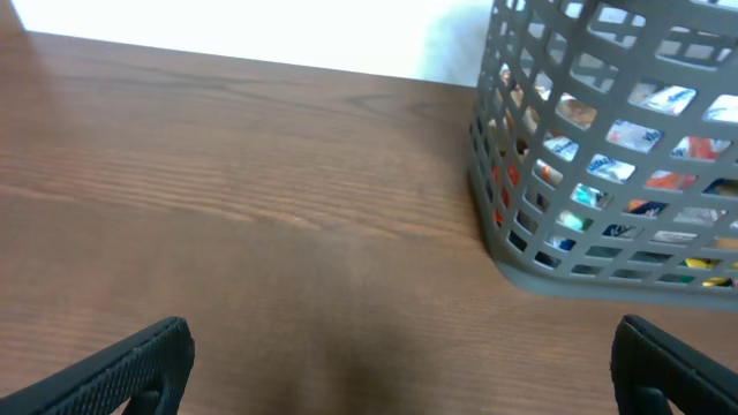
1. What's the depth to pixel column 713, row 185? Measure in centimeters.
22.5cm
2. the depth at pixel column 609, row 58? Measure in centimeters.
17.8cm
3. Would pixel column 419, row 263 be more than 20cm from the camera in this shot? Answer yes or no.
yes
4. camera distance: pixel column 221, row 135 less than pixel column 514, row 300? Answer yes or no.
no
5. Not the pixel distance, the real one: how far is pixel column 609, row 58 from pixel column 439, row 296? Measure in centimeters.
20.2cm
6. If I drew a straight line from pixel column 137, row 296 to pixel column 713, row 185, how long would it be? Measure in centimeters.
39.3cm
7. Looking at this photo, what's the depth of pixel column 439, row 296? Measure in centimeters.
30.7cm
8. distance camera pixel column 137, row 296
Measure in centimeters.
27.5cm
